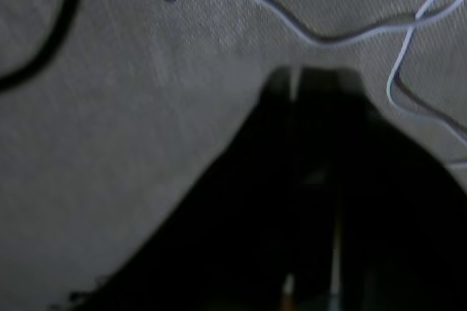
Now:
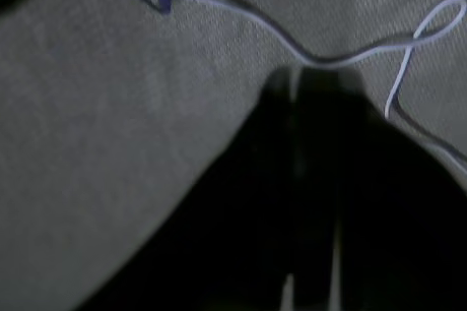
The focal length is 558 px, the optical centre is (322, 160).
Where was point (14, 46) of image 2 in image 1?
[22, 27]
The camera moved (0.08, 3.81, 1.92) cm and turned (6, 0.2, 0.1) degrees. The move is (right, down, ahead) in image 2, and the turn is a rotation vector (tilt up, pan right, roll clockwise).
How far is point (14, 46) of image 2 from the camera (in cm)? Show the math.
In image 1: (22, 27)
Lens distortion: small
With the camera's turn undone = (22, 27) rotated by (-6, -0.2, -0.1) degrees = (25, 88)
Shift in y = 88 − 46 = 42 px
Pixels from centre = 88 − 160 = -72 px
Depth = (focal length × move down − pixels from centre × move ahead) ÷ shift = (558 × 3.81 − (-72) × 1.92) ÷ 42 = (2125.98 − (-138.24)) ÷ 42 = 2264.22 ÷ 42 = 53.9 cm
